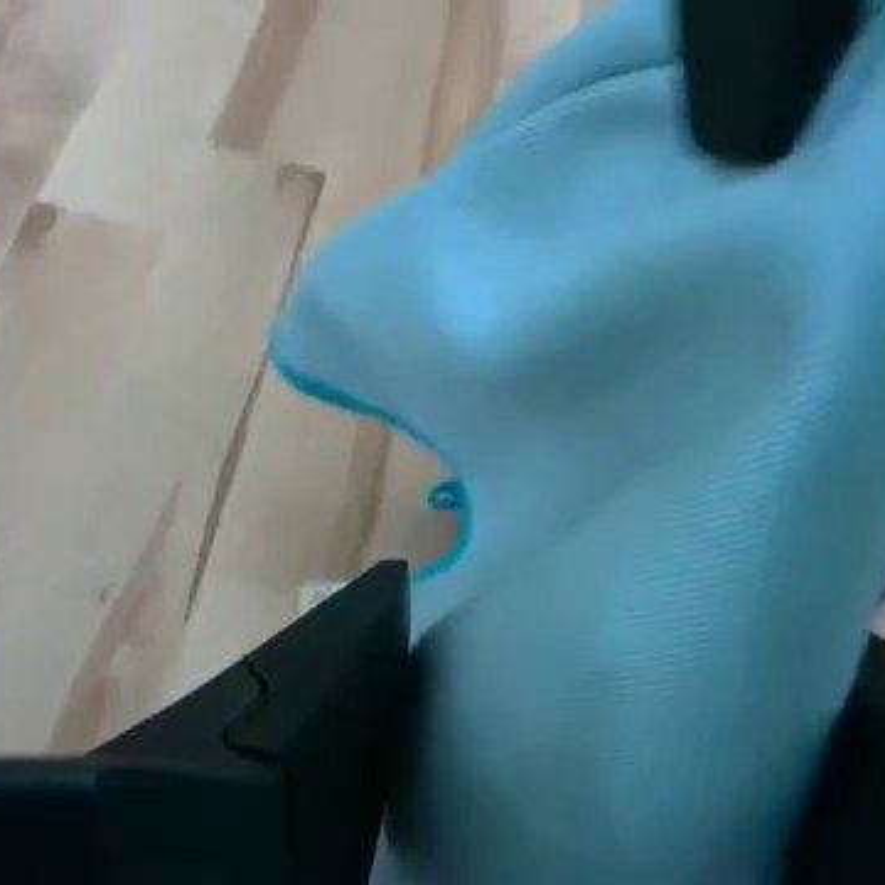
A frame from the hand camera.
to get to the pale blue cloth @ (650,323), which way does the gripper go and how far on each axis
(in millimetres) Positive means left and down and forward.
-6, -41, -22
